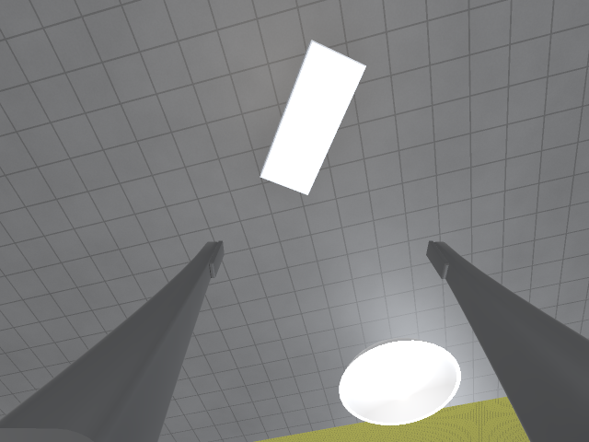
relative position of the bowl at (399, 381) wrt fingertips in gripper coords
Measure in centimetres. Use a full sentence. My fingers reach the bowl once I move 7.4 cm right, 17.3 cm down and 7.3 cm forward.
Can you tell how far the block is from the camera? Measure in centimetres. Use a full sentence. Seen from the camera, the block lies at a depth of 16.9 cm.
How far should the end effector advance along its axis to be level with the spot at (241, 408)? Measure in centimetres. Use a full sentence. Only counting the approach direction, the spot at (241, 408) is forward of the fingertip plane by 7.1 cm.
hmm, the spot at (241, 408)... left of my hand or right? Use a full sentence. In the photo, the spot at (241, 408) is found to the left of the gripper.
